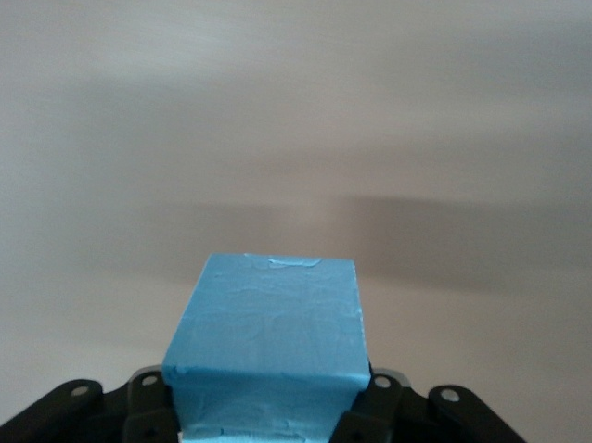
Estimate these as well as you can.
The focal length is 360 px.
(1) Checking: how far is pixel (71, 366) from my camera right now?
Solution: 37.2 centimeters
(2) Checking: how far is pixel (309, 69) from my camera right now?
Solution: 20.6 centimeters
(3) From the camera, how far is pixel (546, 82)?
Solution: 18.5 centimeters
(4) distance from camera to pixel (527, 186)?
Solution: 20.8 centimeters
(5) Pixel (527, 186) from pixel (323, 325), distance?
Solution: 16.1 centimeters
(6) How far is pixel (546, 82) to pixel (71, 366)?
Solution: 46.6 centimeters
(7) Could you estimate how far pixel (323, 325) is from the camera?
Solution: 12.5 centimeters
